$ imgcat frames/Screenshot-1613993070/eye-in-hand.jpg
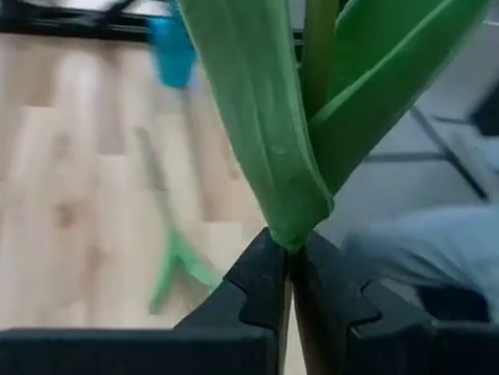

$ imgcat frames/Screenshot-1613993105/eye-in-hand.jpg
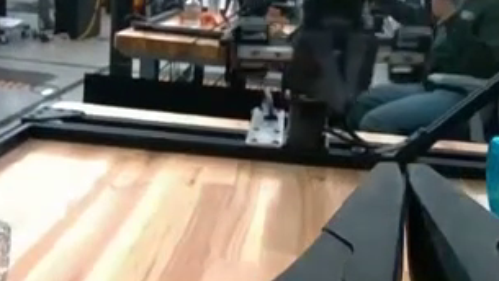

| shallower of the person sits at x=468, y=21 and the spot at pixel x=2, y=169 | The spot at pixel x=2, y=169. |
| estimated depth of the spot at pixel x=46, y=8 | 5549 mm. |
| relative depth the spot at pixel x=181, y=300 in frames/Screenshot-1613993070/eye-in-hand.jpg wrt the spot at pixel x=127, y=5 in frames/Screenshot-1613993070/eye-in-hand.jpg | -293 mm. |
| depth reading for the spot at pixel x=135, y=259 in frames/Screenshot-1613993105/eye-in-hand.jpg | 501 mm. |
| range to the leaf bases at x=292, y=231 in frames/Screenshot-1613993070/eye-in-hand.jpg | 95 mm. |
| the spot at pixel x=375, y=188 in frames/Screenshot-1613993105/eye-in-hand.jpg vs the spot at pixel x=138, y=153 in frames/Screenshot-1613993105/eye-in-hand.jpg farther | The spot at pixel x=138, y=153 in frames/Screenshot-1613993105/eye-in-hand.jpg. |
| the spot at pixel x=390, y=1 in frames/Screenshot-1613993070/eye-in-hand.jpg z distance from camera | 97 mm. |
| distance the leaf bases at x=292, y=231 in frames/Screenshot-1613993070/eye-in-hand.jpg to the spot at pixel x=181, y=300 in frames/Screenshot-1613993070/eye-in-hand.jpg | 363 mm. |
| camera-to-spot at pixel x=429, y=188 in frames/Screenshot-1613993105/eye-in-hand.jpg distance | 87 mm. |
